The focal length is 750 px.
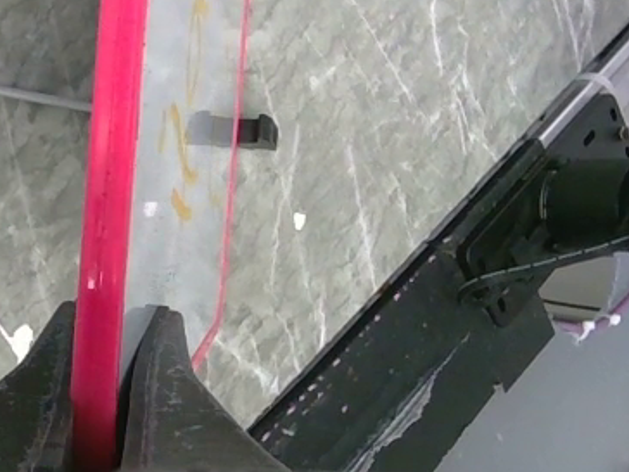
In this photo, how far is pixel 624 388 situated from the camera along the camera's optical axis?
2.164 feet

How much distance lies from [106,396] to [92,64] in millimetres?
299

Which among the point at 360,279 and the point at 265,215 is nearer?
the point at 265,215

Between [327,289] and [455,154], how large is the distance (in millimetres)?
139

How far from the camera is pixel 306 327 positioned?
0.450 meters

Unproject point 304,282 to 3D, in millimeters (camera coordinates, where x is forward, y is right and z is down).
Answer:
(449, -7, 27)

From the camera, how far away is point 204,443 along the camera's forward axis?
0.079 meters

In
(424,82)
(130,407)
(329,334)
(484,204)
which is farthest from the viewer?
(484,204)

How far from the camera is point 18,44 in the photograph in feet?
1.085

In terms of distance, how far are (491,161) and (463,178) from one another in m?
0.030

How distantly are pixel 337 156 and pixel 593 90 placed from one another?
25.2cm

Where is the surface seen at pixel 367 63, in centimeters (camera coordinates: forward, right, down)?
(47.4, 3.0, -10.6)

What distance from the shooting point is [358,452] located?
0.477m

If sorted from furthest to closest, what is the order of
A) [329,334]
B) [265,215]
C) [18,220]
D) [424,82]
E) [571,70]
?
[571,70], [424,82], [329,334], [265,215], [18,220]

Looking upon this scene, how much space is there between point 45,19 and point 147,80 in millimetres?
270

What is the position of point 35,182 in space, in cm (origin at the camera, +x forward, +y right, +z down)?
(33.9, -13.3, -2.6)

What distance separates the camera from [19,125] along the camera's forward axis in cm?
33.3

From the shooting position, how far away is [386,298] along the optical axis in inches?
19.37

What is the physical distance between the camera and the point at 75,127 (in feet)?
1.153

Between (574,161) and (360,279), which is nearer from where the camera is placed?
(360,279)

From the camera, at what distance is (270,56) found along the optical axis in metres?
0.427

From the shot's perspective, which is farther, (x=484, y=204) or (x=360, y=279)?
(x=484, y=204)

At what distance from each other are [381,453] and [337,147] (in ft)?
0.632
